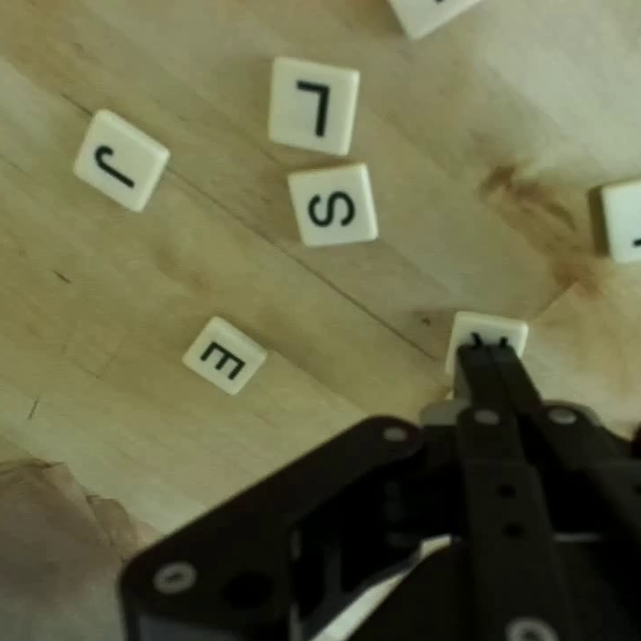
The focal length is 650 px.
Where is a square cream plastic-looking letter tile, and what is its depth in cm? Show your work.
Position in the image: (227, 354)
Endpoints: (199, 337), (251, 377)
Apparent size = sqrt((251 - 199)^2 + (377 - 337)^2) = 66 px
Real size: about 1.8 cm
Depth = focal length * real size / apparent size = 650 * 1.8 / 66 = 17.7 cm
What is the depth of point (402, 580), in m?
0.088
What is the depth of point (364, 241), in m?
0.164
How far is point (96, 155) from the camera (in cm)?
15.7
